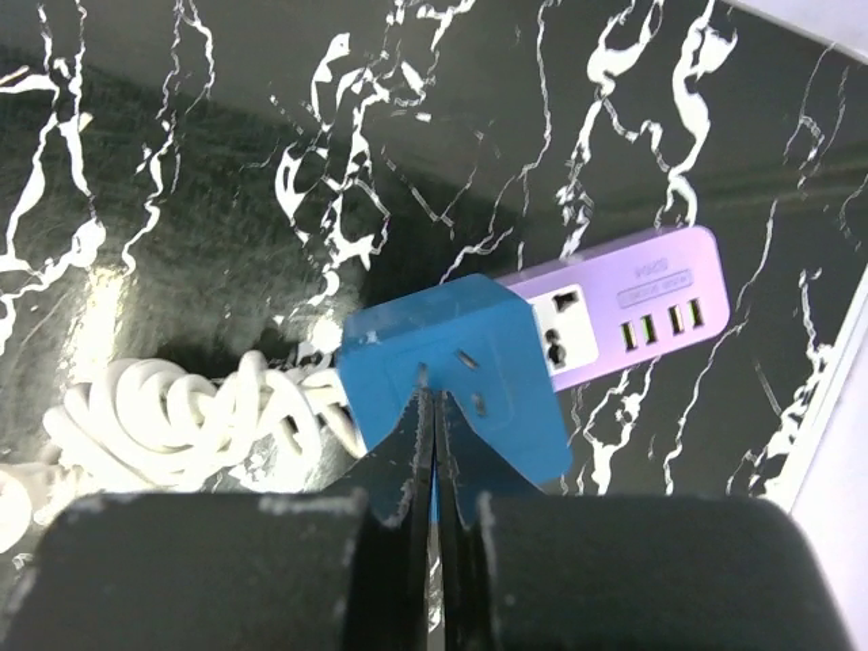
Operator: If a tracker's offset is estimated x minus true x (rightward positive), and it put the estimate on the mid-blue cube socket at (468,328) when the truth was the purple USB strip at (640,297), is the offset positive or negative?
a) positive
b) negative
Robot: b)
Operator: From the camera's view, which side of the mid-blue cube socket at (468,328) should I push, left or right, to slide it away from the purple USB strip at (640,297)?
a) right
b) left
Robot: a)
